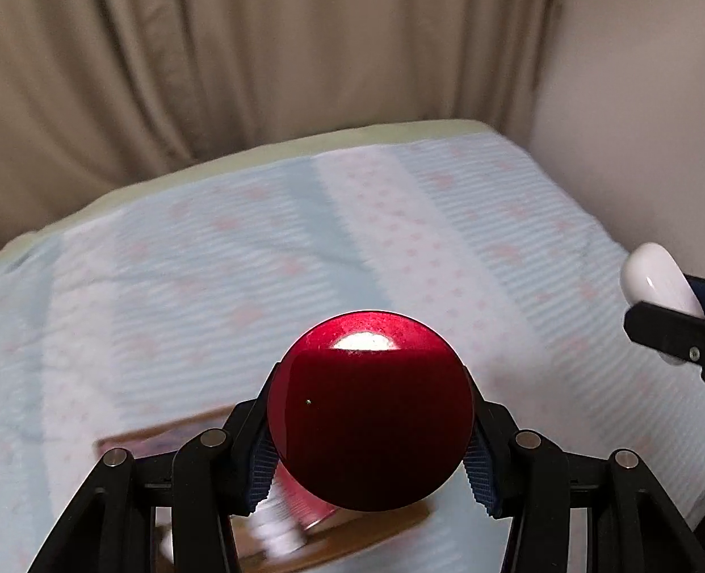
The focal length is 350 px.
Find the depth of the surface at 265,63. Answer in cm. Leave out the unit.
61.9

Depth check: is the surface at 177,289 in front of the surface at 516,17 from the camera's point of view?
yes

How far apart, point to point, are the surface at 265,63 and the surface at 516,17 in cm? Leave out the unit.
63.4

